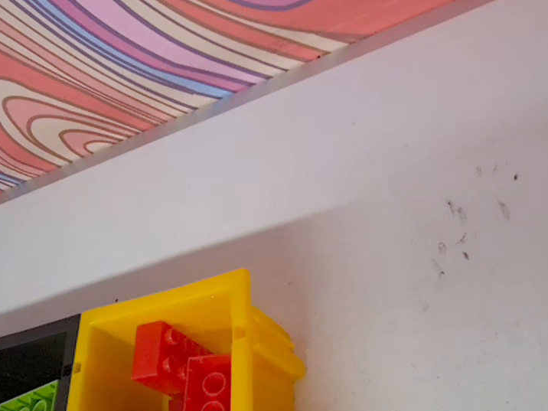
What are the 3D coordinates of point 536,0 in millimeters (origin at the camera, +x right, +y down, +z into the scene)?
(182, -132, 379)

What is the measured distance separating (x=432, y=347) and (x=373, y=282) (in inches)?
2.15

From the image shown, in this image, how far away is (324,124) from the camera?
415mm

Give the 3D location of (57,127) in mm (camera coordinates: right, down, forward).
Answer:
(-235, -77, 556)

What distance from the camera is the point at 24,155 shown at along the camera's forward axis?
1.937 feet

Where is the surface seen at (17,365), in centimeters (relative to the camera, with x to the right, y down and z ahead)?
(-18.9, 11.1, 36.4)

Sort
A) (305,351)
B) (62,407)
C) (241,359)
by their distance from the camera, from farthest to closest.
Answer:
(305,351)
(62,407)
(241,359)

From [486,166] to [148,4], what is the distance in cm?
30.0

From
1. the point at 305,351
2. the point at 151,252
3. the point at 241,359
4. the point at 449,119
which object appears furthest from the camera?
the point at 151,252

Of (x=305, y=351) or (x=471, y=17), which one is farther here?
(x=471, y=17)

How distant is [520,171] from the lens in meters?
0.321

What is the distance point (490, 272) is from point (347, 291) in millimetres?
86

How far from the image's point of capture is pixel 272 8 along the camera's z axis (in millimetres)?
449

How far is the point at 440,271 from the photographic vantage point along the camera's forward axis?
0.312 metres

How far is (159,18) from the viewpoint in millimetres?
459

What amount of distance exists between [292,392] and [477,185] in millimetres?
166

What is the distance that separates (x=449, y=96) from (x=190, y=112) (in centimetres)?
26.4

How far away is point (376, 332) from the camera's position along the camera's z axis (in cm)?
31.0

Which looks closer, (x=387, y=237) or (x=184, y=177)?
(x=387, y=237)

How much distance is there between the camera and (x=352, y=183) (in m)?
0.374

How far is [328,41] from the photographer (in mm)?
471

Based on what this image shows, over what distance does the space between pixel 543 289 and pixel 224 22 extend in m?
0.322
